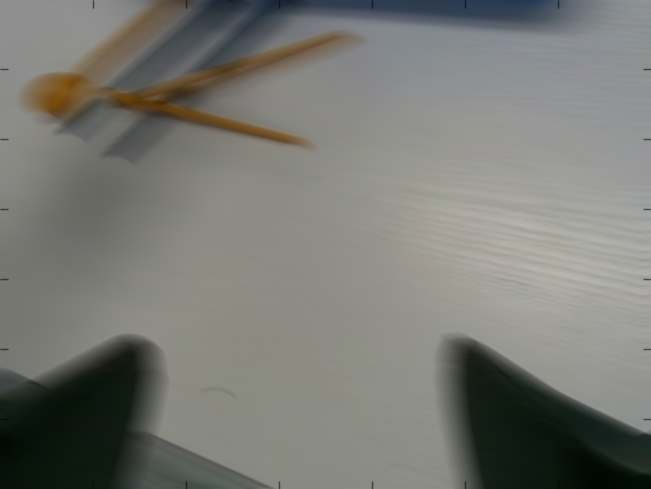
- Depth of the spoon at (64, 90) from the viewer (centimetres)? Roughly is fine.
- around 49 centimetres
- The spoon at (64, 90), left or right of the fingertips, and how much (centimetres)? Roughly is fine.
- left: 22 centimetres
